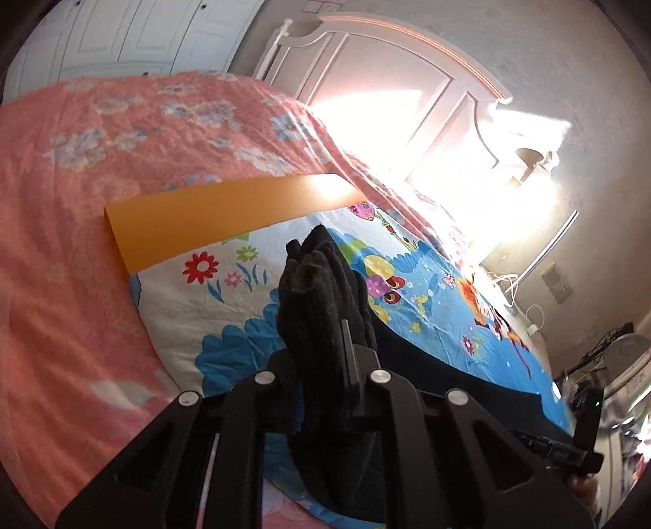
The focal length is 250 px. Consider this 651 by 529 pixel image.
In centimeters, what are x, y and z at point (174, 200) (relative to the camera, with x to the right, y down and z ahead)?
(-21.2, -9.7, 30.1)

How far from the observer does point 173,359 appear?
18.4 centimetres

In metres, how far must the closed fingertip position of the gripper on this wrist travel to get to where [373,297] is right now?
0.260

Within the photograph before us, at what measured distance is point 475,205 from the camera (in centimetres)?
81.7

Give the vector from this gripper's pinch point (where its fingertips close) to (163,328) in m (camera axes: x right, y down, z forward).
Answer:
(-0.149, 0.021, 0.064)

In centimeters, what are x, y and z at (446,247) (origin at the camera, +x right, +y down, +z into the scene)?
(34.2, -6.0, 64.8)

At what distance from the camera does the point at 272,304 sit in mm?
279

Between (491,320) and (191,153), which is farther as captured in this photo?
(491,320)

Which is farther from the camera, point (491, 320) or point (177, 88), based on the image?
point (177, 88)

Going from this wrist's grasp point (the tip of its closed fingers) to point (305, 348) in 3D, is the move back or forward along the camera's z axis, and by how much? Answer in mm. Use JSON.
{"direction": "back", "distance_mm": 35}

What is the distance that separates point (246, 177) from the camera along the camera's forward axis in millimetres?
447

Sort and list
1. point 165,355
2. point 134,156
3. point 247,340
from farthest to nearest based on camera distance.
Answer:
1. point 134,156
2. point 247,340
3. point 165,355

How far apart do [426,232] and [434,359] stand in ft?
1.446

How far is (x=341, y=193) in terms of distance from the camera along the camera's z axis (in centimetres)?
57.9

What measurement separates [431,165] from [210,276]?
0.915 meters

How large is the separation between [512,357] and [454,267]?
29.3 centimetres

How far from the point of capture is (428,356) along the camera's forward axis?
0.957 ft

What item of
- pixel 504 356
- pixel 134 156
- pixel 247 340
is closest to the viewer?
pixel 247 340

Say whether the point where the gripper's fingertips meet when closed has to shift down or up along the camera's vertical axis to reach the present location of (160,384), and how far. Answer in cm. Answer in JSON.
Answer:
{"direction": "down", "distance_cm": 6.5}

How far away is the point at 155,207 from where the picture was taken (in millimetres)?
274

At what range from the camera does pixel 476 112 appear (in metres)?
0.679

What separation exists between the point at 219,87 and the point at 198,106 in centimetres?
18.8

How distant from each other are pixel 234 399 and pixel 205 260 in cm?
22.8

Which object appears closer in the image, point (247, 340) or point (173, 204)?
point (247, 340)

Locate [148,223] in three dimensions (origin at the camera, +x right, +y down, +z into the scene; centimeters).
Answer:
(-21.7, -5.6, 25.2)

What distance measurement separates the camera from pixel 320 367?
0.094m

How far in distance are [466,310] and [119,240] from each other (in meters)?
0.610
